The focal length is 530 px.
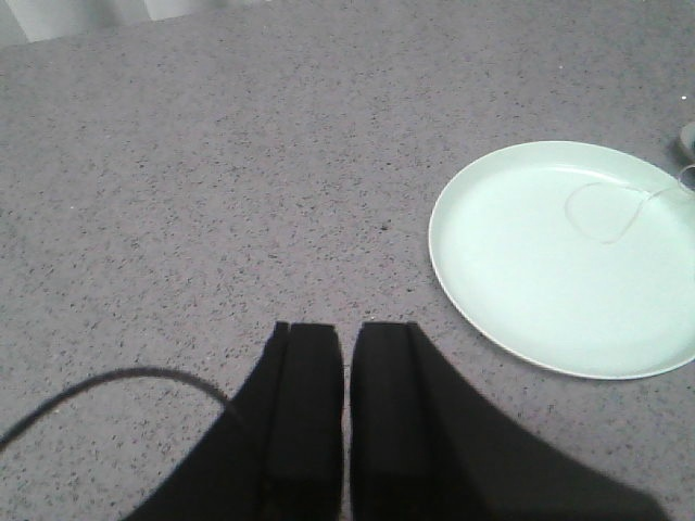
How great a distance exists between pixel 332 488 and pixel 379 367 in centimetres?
3.0

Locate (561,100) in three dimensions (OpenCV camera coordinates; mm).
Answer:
(181, -115, 455)

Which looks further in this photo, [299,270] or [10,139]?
[10,139]

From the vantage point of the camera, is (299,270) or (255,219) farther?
(255,219)

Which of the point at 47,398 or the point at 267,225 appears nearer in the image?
the point at 47,398

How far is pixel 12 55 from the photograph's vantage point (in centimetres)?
56.2

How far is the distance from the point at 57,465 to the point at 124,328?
0.282ft

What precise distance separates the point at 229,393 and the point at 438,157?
236mm

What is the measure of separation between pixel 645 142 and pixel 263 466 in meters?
0.434

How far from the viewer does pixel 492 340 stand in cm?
30.4

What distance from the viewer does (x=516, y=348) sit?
30.7cm

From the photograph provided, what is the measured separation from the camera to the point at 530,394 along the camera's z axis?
0.994 feet

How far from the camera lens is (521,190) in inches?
15.46

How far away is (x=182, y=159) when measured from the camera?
1.462ft

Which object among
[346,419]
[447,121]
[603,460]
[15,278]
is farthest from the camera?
[447,121]

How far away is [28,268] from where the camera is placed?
387 millimetres

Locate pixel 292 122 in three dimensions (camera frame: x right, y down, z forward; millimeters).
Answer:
(-49, -100, 464)

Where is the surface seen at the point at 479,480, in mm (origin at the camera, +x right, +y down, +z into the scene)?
(15, 29, 63)

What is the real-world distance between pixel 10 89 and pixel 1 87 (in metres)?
0.012

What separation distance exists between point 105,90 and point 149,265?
0.226m

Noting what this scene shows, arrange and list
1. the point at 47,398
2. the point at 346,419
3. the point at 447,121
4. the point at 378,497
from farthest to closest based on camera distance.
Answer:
the point at 447,121 > the point at 47,398 > the point at 346,419 > the point at 378,497

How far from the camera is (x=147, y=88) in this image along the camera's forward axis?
51.0cm

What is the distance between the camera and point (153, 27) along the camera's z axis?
22.63 inches
